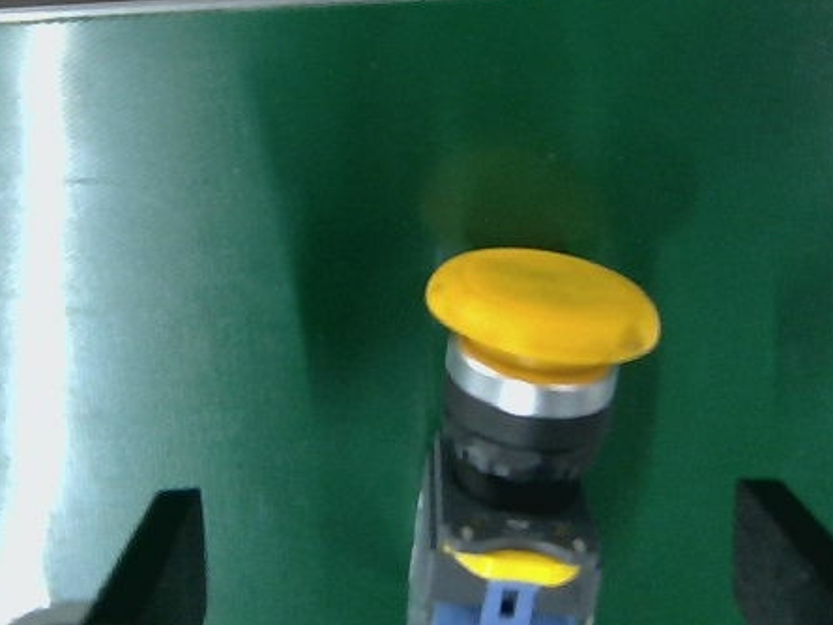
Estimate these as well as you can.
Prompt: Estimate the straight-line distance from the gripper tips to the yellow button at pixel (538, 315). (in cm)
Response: 4.1 cm

